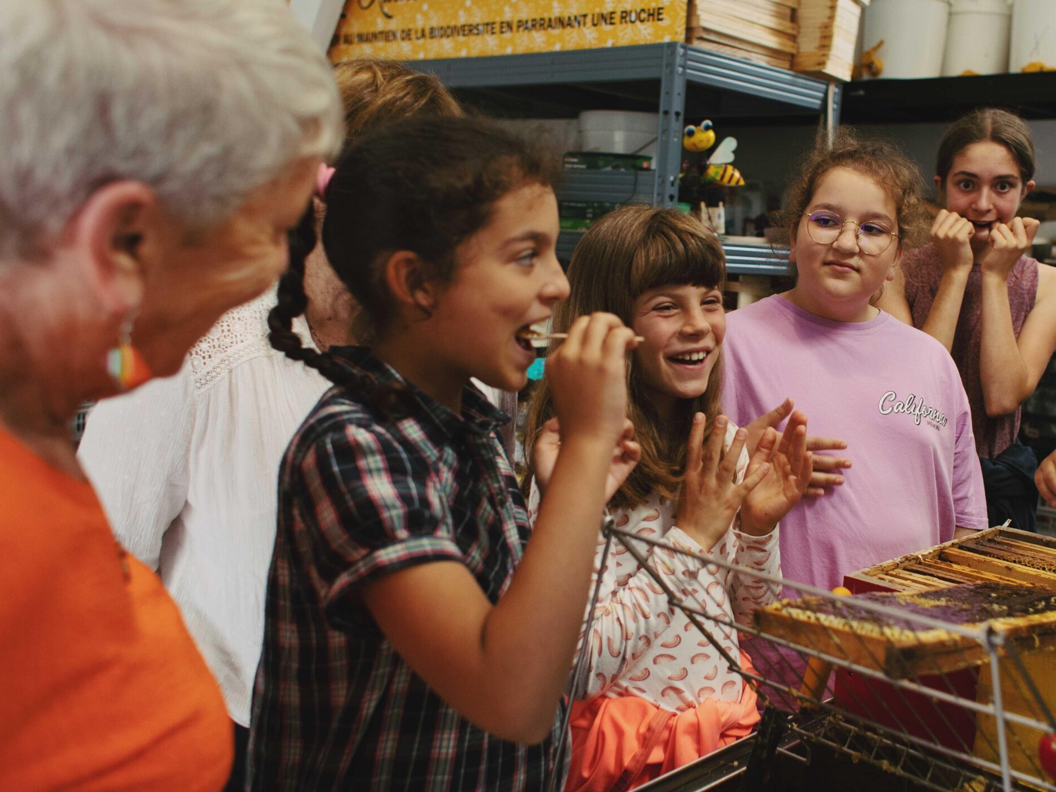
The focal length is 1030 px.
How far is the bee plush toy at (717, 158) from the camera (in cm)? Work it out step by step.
Opposite edges: (710, 120), (710, 183)
Real span: about 17.6 cm
Apparent span = 183 - 120 = 63 px
Distance from the camera = focal length * real span / apparent span = 1030 * 17.6 / 63 = 287.7 cm
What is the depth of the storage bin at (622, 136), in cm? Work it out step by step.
Opposite edges: (579, 128), (657, 133)
Real span: about 23.0 cm
Apparent span = sqrt((657 - 579)^2 + (133 - 128)^2) = 78 px
Distance from the camera = focal length * real span / apparent span = 1030 * 23.0 / 78 = 303.7 cm
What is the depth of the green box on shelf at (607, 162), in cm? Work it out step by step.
Opposite edges: (562, 160), (651, 161)
Real span: about 24.4 cm
Apparent span = sqrt((651 - 562)^2 + (161 - 160)^2) = 89 px
Distance from the camera = focal length * real span / apparent span = 1030 * 24.4 / 89 = 282.4 cm
